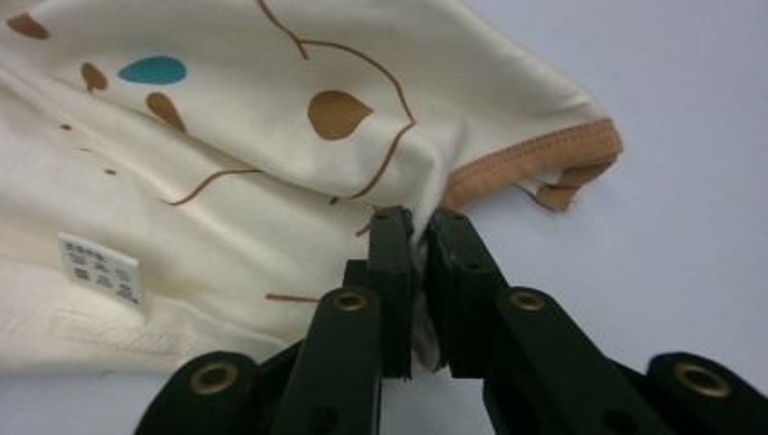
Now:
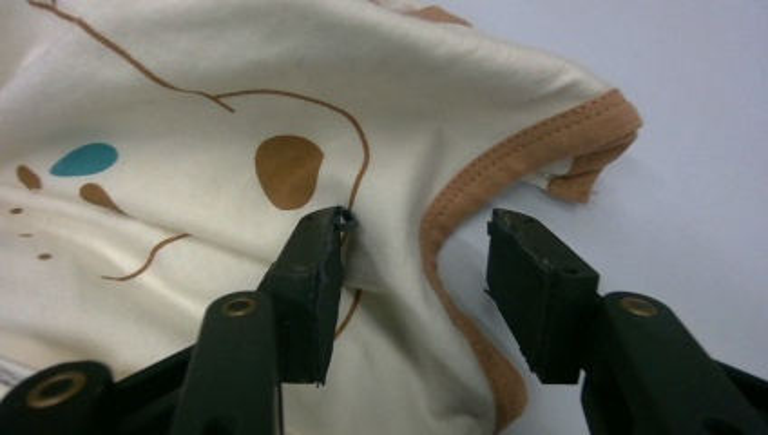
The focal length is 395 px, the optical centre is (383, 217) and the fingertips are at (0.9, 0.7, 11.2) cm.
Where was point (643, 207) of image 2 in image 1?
[606, 222]
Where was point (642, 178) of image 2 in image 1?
[608, 199]
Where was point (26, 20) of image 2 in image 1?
out of view
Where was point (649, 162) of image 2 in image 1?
[615, 187]
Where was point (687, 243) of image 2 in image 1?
[633, 256]
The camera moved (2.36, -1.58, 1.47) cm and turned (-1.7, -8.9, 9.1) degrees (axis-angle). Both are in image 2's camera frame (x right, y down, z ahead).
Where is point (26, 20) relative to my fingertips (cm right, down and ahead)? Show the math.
Same point in image 1: out of view, so can't triangulate
Depth by eye: about 12.3 cm
Right of the camera = (x - centre x) * depth / focal length = (26 - 383) * 12.3 / 395 = -11.1 cm
Down from the camera = (y - centre y) * depth / focal length = (20 - 217) * 12.3 / 395 = -6.1 cm
Offset = (right, down, depth) - fingertips = (-11.1, -6.1, 12.3) - (0.9, 0.7, 11.2) = (-12.0, -6.8, 1.1) cm
If I closed now, would that point be between the fingertips? no
